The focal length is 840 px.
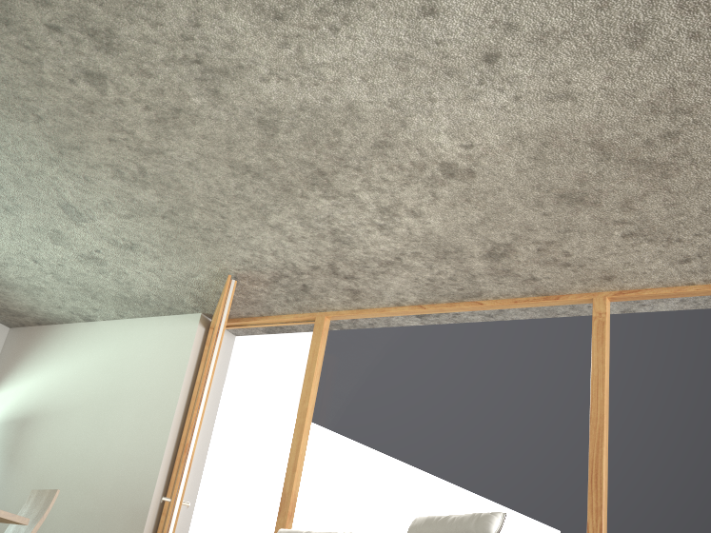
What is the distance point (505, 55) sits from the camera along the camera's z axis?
10.5 ft

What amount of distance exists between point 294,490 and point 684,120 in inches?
126

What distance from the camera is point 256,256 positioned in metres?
5.17

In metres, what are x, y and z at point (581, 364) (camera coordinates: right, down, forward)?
(1.24, 0.54, 4.76)

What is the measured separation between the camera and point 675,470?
168 inches

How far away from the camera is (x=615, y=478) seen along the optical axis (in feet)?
14.4

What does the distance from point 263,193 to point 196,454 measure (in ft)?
7.92

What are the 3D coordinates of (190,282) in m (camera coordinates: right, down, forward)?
(-1.12, 0.11, 5.71)

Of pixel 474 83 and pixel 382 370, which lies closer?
pixel 474 83

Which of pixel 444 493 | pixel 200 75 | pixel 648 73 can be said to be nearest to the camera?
pixel 648 73

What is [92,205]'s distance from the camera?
4.90 m

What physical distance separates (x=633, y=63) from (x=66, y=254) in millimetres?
3941

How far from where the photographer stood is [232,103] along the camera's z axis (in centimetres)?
376

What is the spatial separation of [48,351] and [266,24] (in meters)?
4.54

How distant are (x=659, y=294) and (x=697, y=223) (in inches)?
29.1

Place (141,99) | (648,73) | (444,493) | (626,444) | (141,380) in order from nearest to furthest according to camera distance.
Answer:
(648,73)
(141,99)
(626,444)
(444,493)
(141,380)

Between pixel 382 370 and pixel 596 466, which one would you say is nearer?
pixel 596 466

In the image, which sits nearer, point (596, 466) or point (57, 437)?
point (596, 466)

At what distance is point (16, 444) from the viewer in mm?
6538

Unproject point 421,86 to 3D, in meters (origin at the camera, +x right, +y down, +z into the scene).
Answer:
(0.27, -0.74, 3.45)

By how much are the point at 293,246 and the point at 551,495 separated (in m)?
1.96

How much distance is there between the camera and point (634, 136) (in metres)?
3.54

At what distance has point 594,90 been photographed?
10.9 ft
